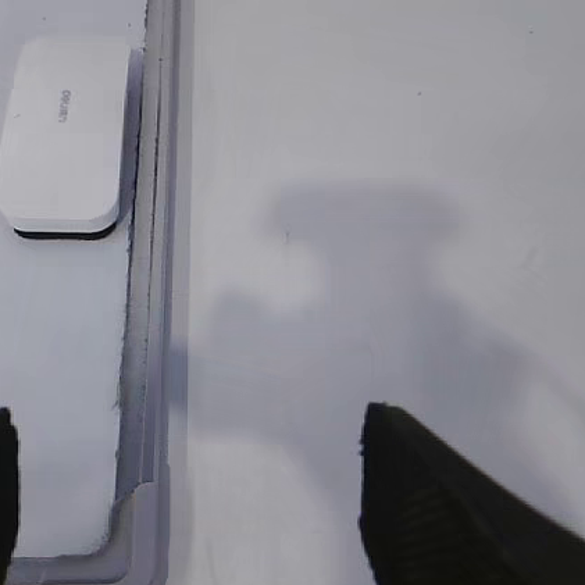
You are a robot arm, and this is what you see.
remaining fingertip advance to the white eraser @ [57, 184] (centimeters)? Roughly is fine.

24 cm

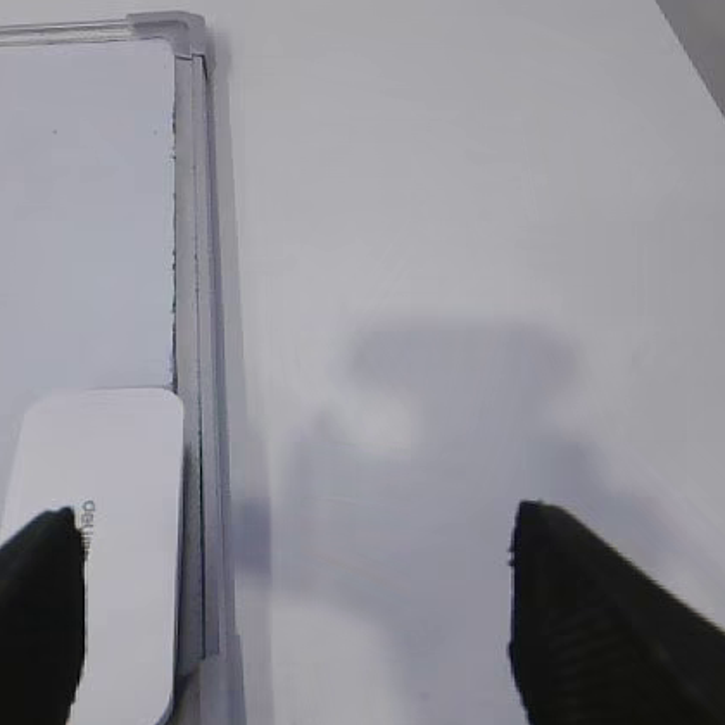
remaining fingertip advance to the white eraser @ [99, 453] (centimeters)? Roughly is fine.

18 cm

